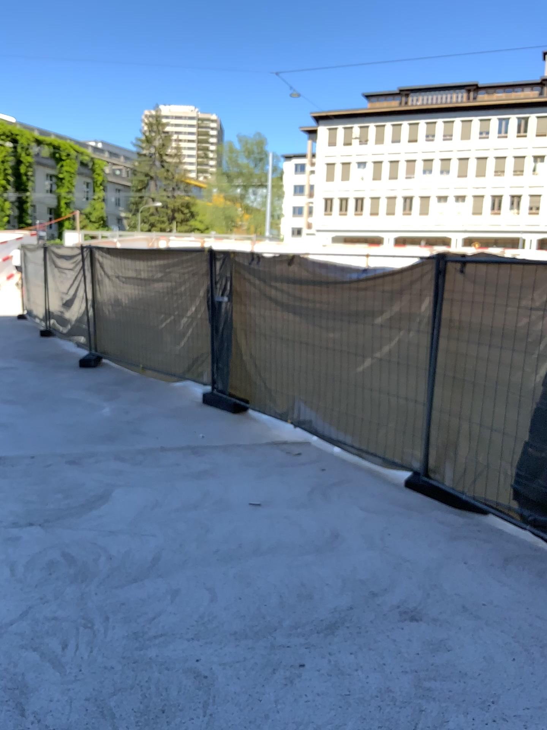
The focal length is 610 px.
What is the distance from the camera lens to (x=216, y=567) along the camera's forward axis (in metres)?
3.38

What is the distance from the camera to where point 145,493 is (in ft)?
15.0

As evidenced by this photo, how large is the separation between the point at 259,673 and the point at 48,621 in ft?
3.32

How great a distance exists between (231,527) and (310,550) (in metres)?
0.59

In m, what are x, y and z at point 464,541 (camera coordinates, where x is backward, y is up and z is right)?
(-3.89, -1.13, 1.20)

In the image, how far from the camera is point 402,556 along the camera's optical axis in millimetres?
3629

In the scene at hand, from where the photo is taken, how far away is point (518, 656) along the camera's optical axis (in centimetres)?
266

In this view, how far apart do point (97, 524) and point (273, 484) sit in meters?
1.50

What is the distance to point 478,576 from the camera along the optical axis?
3414 millimetres

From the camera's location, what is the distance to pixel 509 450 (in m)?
4.45

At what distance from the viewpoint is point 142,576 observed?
3.24m

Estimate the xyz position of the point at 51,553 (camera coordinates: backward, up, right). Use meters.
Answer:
(-3.49, -1.08, -1.27)

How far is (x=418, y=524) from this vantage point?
13.6ft

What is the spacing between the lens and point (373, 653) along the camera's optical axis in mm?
2629

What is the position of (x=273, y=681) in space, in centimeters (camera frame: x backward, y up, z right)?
(-241, -125, 0)
